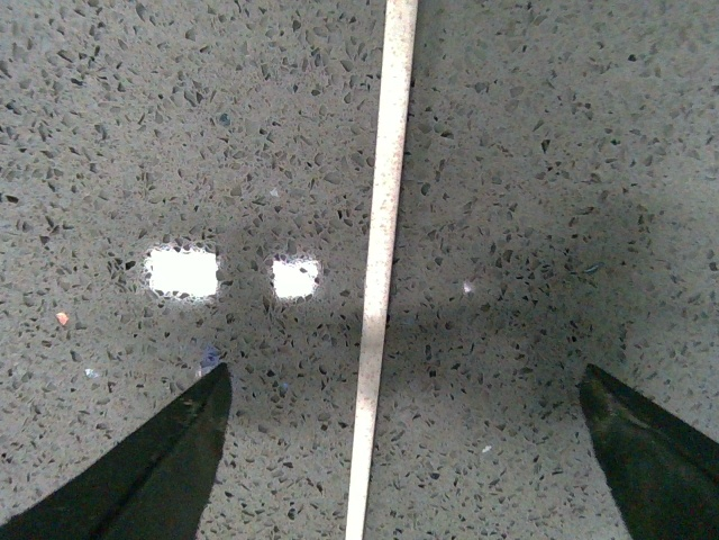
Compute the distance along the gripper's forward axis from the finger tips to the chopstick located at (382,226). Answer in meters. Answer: 0.034 meters
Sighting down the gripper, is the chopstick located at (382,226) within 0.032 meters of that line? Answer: yes
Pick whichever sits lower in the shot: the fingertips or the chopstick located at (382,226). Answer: the fingertips
